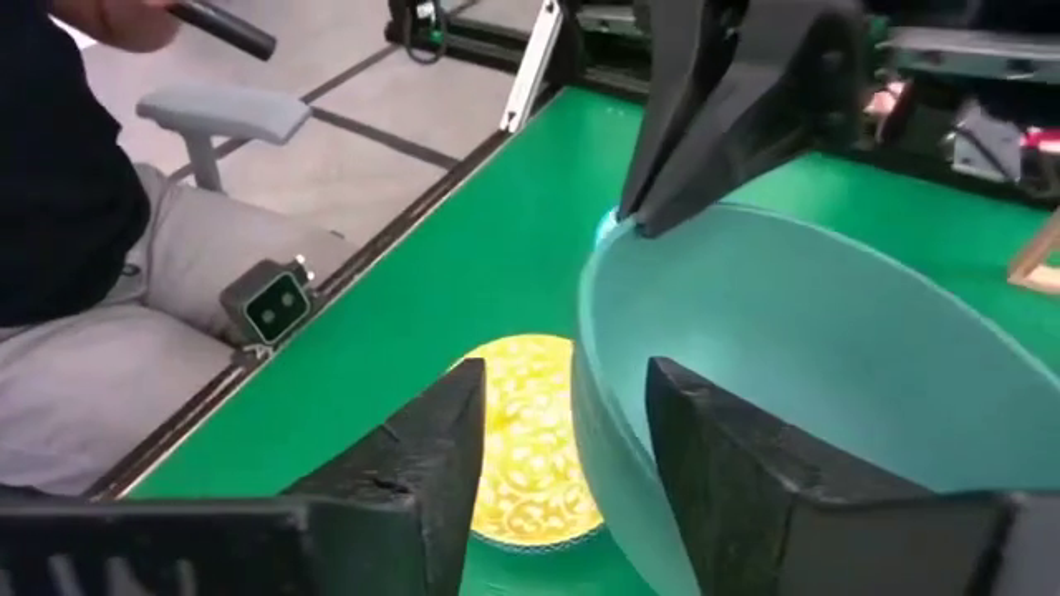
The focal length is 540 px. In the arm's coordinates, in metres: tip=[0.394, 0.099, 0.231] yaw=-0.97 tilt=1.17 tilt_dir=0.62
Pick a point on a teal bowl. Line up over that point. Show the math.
Teal bowl: at (752, 297)
Where the gripper would land: (575, 443)
Offset right in the image ≈ 0.068 m
Offset up in the image ≈ 0.072 m
Image right, in the arm's axes = (cos(yaw), sin(yaw)) = (cos(-0.97), sin(-0.97)) = (0.565, -0.825)
Image up, in the arm's axes = (-sin(yaw), cos(yaw)) = (0.825, 0.565)
Move = offset right * image right + offset up * image up = 0.068 * (0.565, -0.825) + 0.072 * (0.825, 0.565) = (0.098, -0.015) m
Goal = tip + move = (0.394, 0.099) + (0.098, -0.015) = (0.492, 0.084) m
Distance to move = sqrt(0.098^2 + (-0.015)^2) = 0.099 m
Lined up to begin with (within 0.02 m)? 0.099 >= 0.02, so no
